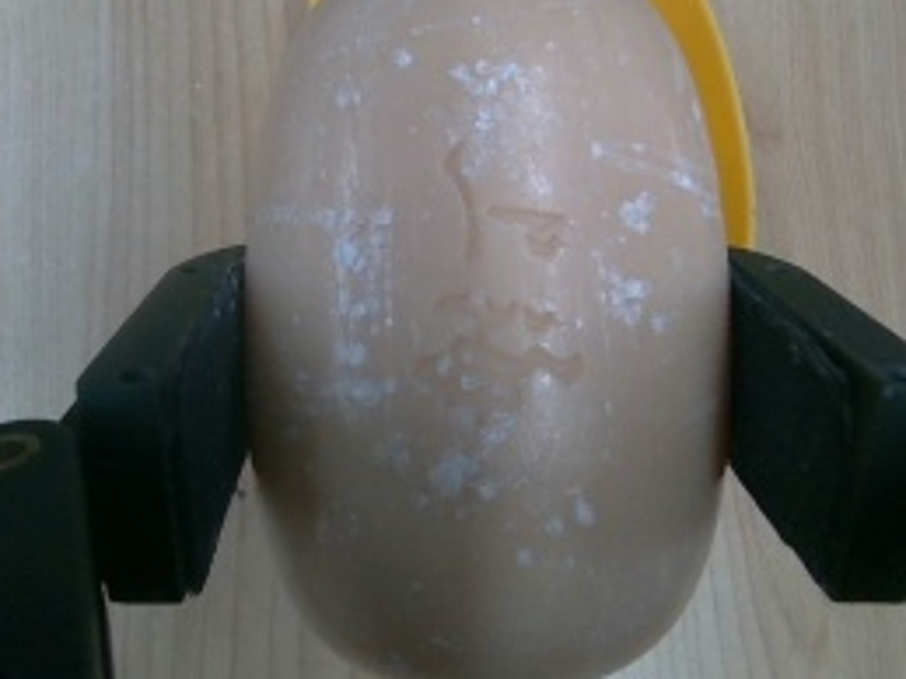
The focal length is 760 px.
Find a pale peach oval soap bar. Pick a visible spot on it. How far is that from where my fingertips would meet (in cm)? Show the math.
Where the fingertips would meet: at (478, 306), depth ~ 11.2 cm
Pale peach oval soap bar: at (487, 271), depth ~ 7.5 cm
Forward = object depth - fingertip depth = 7.5 - 11.2 = -3.7 cm
Right of the fingertips ~ -0.2 cm
Down from the fingertips ~ -0.6 cm
Straight-line distance = sqrt(forward**2 + right**2 + down**2) = sqrt((-3.7)**2 + (-0.2)**2 + (-0.6)**2) = 3.8 cm
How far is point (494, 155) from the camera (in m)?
0.077
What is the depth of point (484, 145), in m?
0.077
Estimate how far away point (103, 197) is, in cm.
18.9
